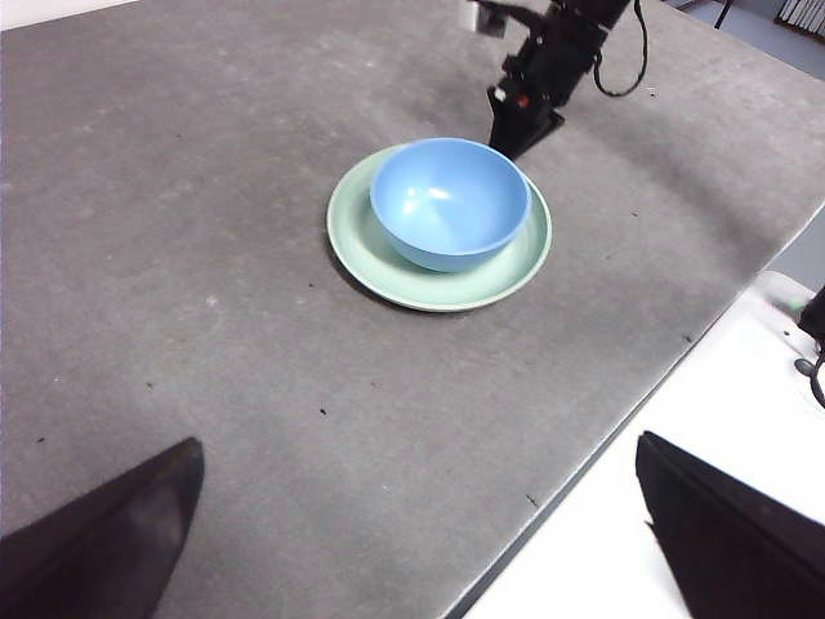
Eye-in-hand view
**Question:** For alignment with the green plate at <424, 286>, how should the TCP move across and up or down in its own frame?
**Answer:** right 0.1 cm, then down 8.6 cm

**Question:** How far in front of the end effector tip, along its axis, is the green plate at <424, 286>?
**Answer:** about 37.2 cm

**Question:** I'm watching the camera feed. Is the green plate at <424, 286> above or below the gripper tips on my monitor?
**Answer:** above

